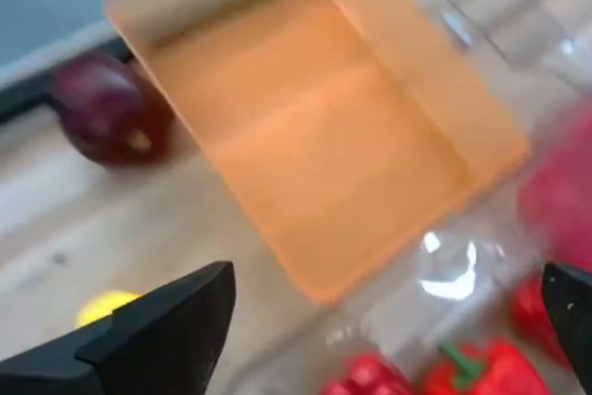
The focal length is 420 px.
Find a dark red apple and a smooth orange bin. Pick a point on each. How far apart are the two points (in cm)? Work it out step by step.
Dark red apple: pixel (111, 106), depth ≈ 25.9 cm
Smooth orange bin: pixel (348, 122), depth ≈ 34.4 cm
Difference across the image ≈ 14.7 cm
Depth difference = 34.4 − 25.9 = 8.5 cm
Total distance = √(difference across the image² + depth difference²) = √(14.7² + 8.5²) = 17.0 cm
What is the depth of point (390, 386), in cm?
22.0
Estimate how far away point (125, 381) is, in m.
0.06
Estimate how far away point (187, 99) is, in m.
0.33
